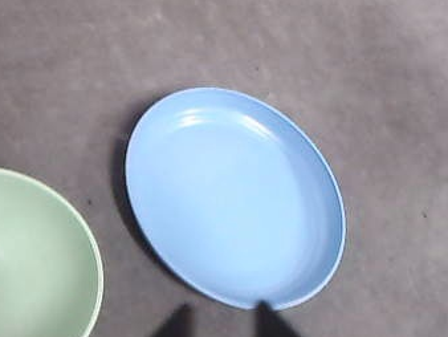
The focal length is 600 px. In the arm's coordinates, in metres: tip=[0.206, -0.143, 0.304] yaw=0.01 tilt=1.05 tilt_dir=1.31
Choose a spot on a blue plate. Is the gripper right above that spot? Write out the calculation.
Blue plate: at (235, 194)
Going straight down, the gripper lands: below the image
Gap right in the image ≈ 0.130 m
Gap up in the image ≈ 0.237 m
Image right, in the arm's axes = (cos(yaw), sin(yaw)) = (cos(0.01), sin(0.01)) = (1.000, 0.010)
Image up, in the arm's axes = (-sin(yaw), cos(yaw)) = (-0.010, 1.000)
Move = gap right × image right + gap up × image up = 0.130 × (1.000, 0.010) + 0.237 × (-0.010, 1.000) = (0.128, 0.238) m
Goal = tip + move = (0.206, -0.143) + (0.128, 0.238) = (0.334, 0.095) m
Distance to move = √(0.128² + 0.238²) = 0.270 m
Lined up (within 0.02 m)? 0.270 ≥ 0.02, so no
